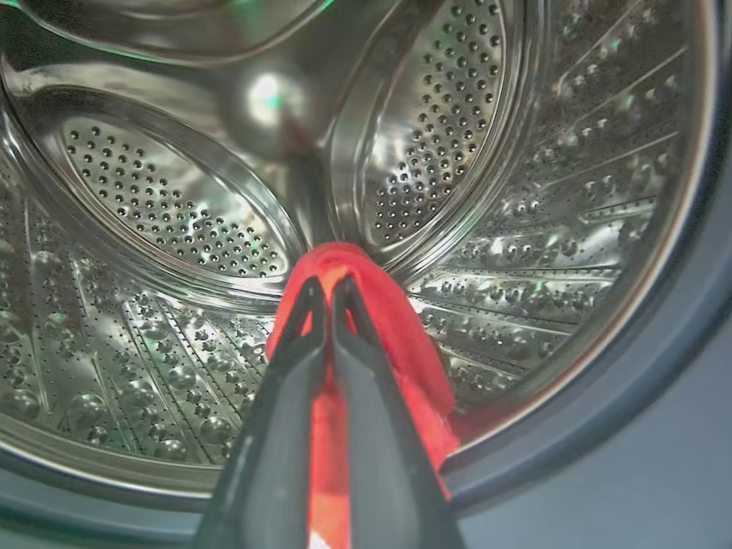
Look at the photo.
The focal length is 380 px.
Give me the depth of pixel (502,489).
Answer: Roughly 191 mm.
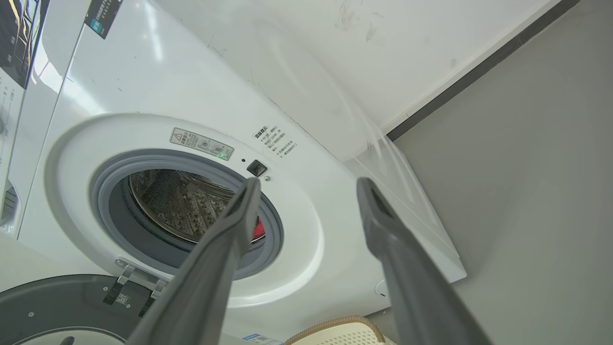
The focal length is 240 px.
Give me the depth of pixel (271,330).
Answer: Roughly 652 mm.
